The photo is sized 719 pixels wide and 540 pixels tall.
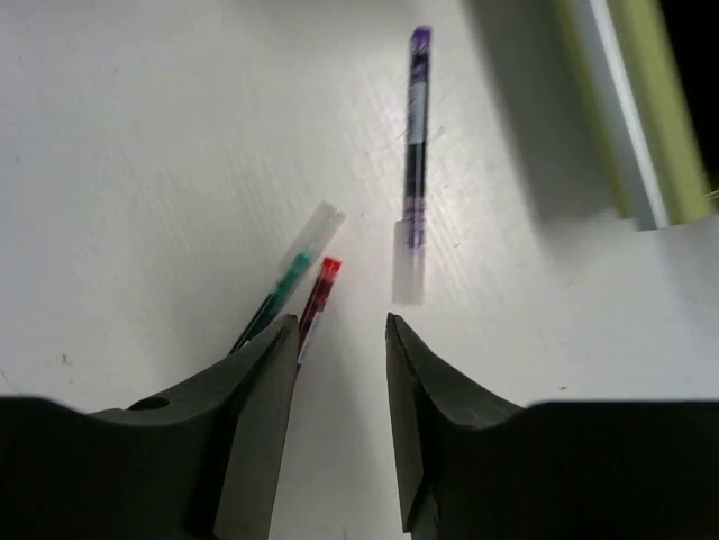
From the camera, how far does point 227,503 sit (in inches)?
2.89

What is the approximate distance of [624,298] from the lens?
0.788ft

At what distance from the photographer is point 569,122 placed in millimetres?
232

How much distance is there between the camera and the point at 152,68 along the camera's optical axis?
22.7cm

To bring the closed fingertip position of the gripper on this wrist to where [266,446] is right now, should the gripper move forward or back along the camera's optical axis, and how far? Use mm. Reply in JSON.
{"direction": "back", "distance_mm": 46}

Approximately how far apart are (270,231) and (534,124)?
151 millimetres

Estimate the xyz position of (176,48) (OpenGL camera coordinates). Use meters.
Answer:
(-0.095, 0.118, -0.226)

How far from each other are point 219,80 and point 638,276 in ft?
0.81

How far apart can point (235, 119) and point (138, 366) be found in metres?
0.14

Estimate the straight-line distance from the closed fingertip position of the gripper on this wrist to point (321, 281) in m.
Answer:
0.09

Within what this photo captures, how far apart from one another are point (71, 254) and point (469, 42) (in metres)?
0.24

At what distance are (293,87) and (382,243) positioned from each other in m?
0.09

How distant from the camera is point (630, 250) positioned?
23.8 cm

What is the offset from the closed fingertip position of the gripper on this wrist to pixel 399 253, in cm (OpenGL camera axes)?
(2.7, 2.9, -8.7)

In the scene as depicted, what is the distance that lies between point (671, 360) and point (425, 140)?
0.18 metres

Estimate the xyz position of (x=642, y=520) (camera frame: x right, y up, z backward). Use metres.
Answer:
(0.019, -0.016, -0.029)

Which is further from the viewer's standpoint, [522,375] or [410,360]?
[522,375]

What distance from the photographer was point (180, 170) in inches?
9.09

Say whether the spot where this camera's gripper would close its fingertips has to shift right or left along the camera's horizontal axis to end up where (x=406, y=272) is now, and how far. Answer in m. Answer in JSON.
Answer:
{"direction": "right", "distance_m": 0.031}

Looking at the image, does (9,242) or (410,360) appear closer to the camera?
(410,360)

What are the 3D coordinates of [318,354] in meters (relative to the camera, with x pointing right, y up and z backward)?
(-0.023, -0.042, -0.240)

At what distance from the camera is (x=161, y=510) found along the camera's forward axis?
5.6cm

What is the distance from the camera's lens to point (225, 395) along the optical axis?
0.08m

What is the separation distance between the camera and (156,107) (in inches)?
8.98
